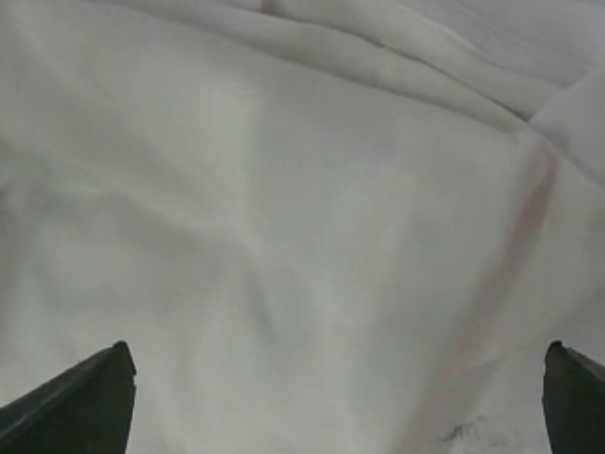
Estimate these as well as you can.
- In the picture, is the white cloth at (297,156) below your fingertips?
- Nope
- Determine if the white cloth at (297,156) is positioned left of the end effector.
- Yep
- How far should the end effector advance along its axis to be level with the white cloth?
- Roughly 0.072 m
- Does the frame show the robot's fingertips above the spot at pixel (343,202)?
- Nope
